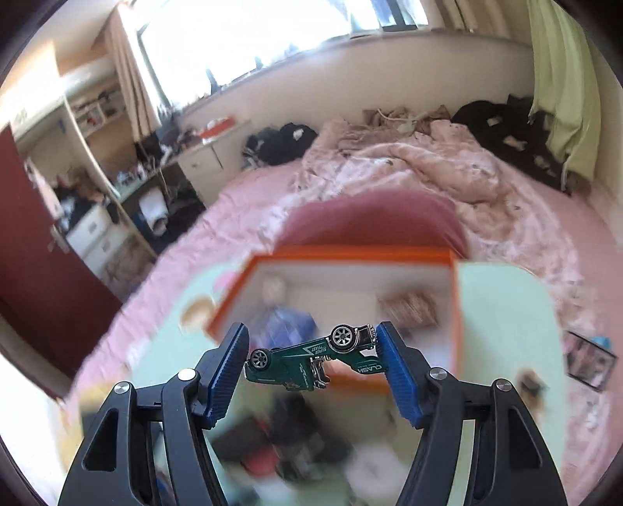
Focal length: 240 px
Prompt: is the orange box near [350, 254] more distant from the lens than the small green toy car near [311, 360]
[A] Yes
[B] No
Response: [A] Yes

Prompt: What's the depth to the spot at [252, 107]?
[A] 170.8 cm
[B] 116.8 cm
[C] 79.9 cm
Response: [B] 116.8 cm

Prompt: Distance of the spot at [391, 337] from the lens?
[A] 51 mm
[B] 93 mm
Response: [B] 93 mm

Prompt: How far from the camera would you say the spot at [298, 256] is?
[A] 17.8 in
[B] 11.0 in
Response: [B] 11.0 in

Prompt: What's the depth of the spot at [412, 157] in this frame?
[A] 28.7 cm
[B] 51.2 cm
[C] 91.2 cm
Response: [B] 51.2 cm

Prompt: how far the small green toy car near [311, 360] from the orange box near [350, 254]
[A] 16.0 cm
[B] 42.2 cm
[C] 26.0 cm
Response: [A] 16.0 cm

